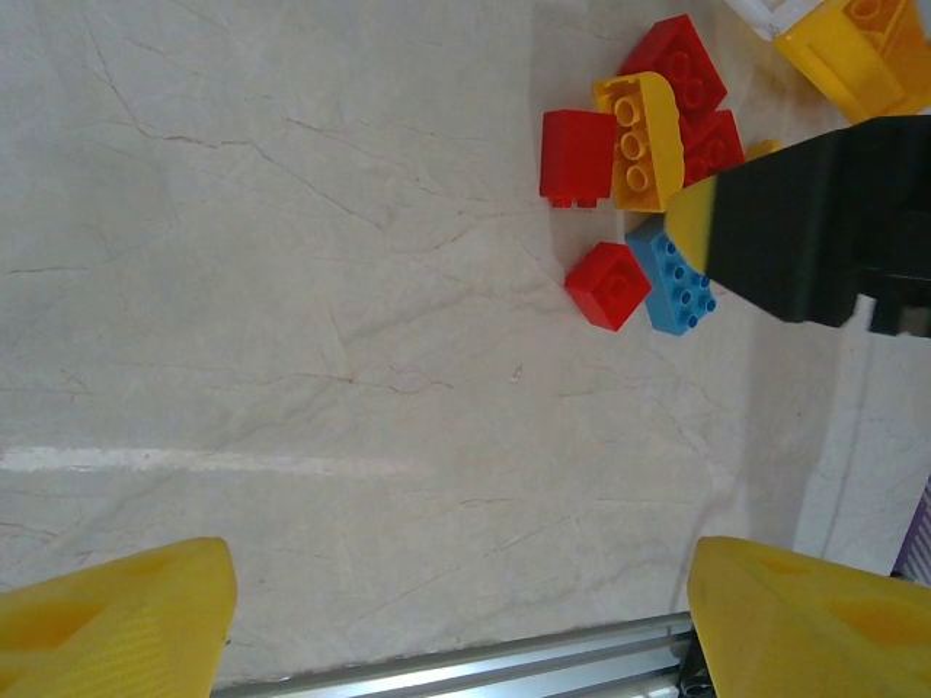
The red lego located at (608, 284) is positioned to the gripper's right.
Your fingertips get to the yellow lego located at (642, 101) if you move the hand 0.082 m to the right, 0.062 m up and 0.207 m forward.
The along-axis distance from the fingertips to the blue lego located at (680, 298) works out to 0.220 m.
